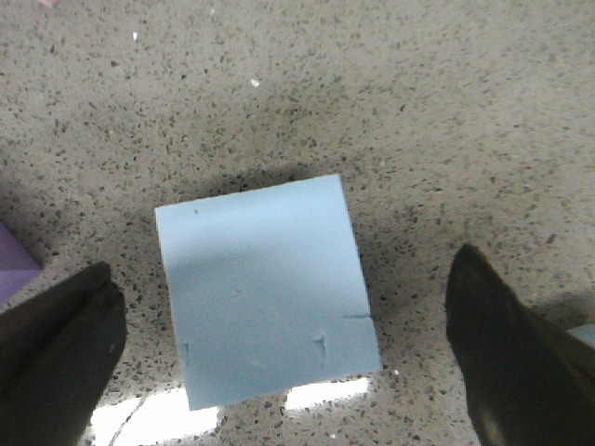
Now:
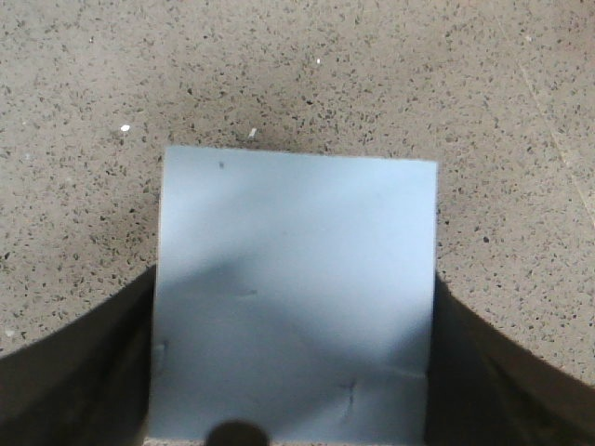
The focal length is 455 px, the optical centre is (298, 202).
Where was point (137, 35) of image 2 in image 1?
[448, 111]
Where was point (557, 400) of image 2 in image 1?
on the gripper
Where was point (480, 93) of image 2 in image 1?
out of view
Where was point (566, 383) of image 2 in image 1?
on the gripper
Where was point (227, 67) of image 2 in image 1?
[535, 161]
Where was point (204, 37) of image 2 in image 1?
[517, 126]
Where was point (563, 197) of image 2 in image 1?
out of view
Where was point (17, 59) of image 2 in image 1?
[328, 114]
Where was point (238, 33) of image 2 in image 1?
[552, 128]
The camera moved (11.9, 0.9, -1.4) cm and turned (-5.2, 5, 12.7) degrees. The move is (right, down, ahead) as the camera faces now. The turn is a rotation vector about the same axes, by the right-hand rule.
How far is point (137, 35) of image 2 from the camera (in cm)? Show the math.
In image 1: (448, 111)
Lens distortion: small
Corrected for the turn = (448, 111) rotated by (5.2, -5, -12.7) degrees = (381, 43)
Parallax in x = 381 - 137 = 244 px
Pixels from centre = 381 - 298 = 83 px
Depth = (focal length * move right - pixels from centre * move ahead) / parallax = (455 * 11.9 - 83 * (-1.4)) / 244 = (5414.5 - (-116.2)) / 244 = 5530.7 / 244 = 22.7 cm
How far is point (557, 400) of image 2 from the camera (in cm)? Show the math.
In image 1: it moves with the camera, so can't triangulate
Estimated depth: about 6.5 cm
